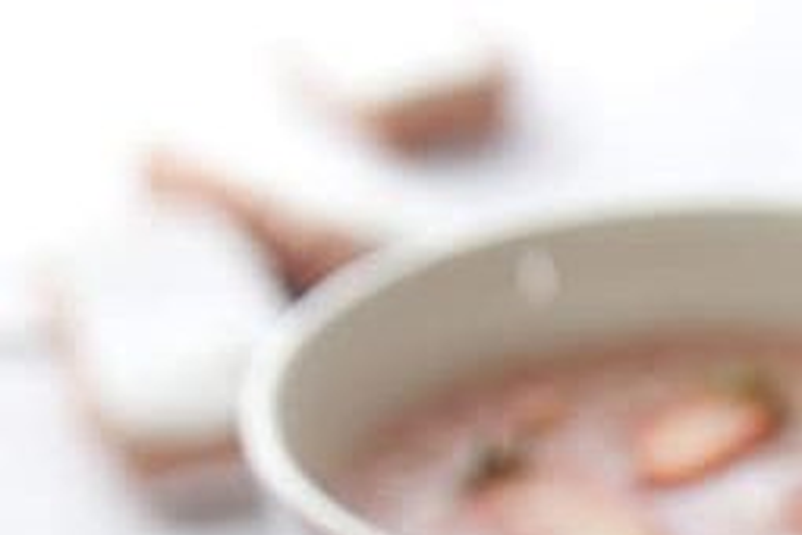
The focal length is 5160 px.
Q: the biscuit piece seen at (165, 341) how wide
Roughly is fine.
A: approximately 3 centimetres
